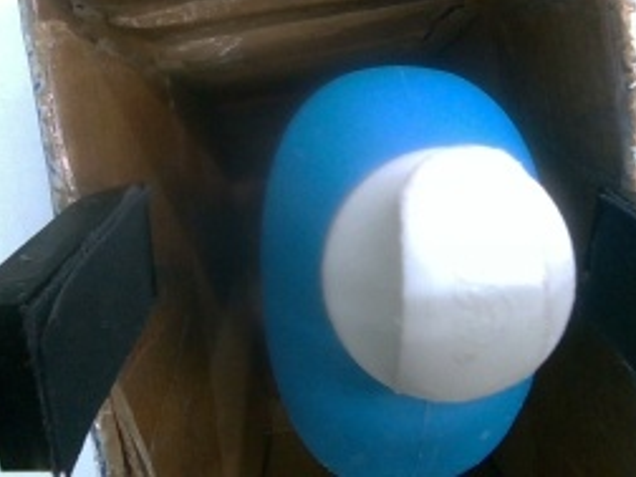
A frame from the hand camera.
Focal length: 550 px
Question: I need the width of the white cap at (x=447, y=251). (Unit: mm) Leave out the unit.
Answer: 30

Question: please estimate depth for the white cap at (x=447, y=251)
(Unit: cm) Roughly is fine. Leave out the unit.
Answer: 6

